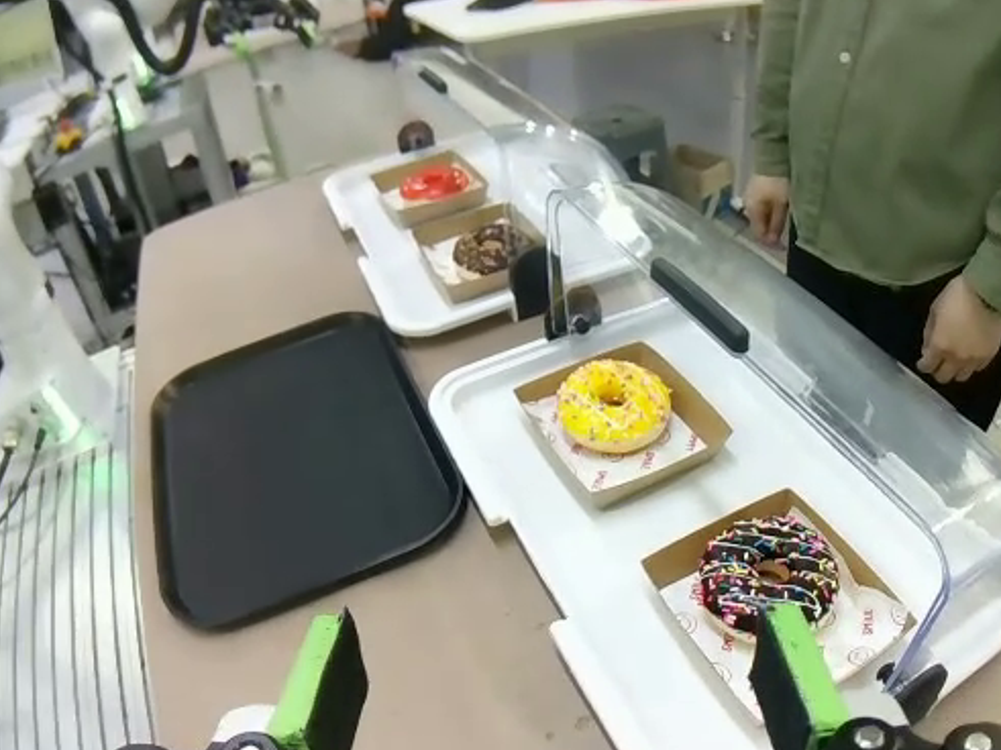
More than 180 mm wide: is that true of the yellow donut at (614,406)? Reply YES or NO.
NO
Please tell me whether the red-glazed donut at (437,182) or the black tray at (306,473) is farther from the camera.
The more distant is the red-glazed donut.
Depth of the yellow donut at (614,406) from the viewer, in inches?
It's roughly 24.2 in from the lens.
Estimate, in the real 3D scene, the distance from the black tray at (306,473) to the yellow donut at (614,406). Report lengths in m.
Roughly 0.274 m.
